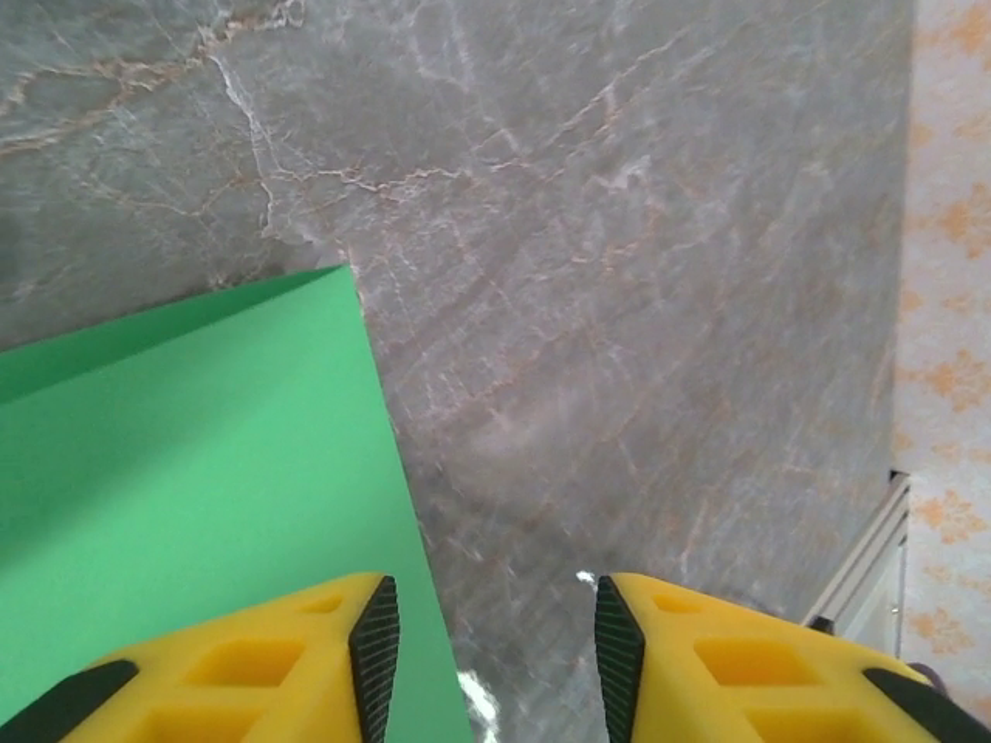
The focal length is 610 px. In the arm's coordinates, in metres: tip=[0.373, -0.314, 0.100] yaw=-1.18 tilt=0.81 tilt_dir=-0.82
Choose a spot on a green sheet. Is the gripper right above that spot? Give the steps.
Green sheet: pixel (202, 468)
Going straight down, the gripper lands at: (265, 471)
Gap right in the picture ≈ -0.023 m
Gap up in the picture ≈ 0.014 m
Picture right, in the arm's axes = (cos(yaw), sin(yaw)) = (cos(-1.18), sin(-1.18)) = (0.381, -0.925)
Picture up, in the arm's axes = (-sin(yaw), cos(yaw)) = (0.925, 0.381)
Move = gap right * picture right + gap up * picture up = -0.023 * (0.381, -0.925) + 0.014 * (0.925, 0.381) = (0.004, 0.027) m
Target = tip + move = (0.373, -0.314) + (0.004, 0.027) = (0.377, -0.287) m
Distance to move = sqrt(0.004^2 + 0.027^2) = 0.027 m
Lined up (within 0.02 m)? 0.027 >= 0.02, so no
